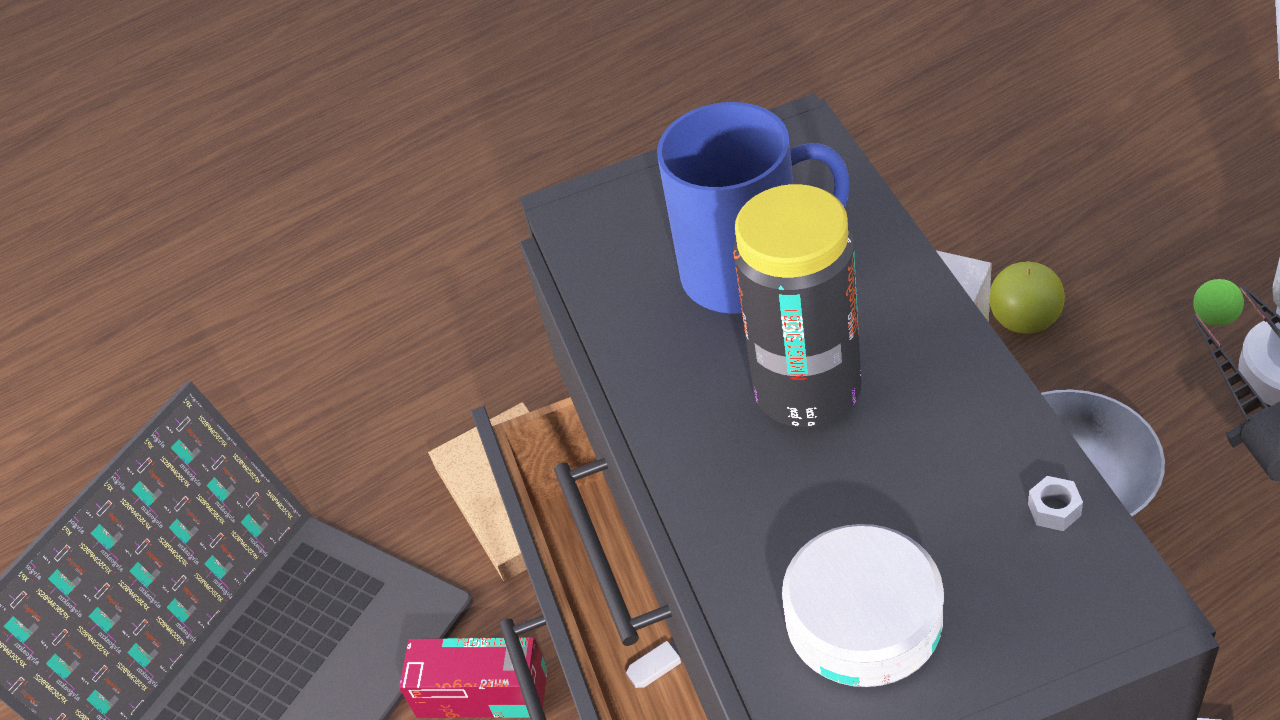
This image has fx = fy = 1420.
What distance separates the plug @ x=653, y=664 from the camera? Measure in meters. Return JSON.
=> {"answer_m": 1.12}
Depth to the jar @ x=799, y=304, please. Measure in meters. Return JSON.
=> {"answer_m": 0.78}
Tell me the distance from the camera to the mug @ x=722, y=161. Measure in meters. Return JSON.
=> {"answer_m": 0.95}
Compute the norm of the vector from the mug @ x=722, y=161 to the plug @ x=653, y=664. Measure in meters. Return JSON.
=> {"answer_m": 0.41}
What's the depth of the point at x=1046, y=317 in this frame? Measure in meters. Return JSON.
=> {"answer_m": 1.48}
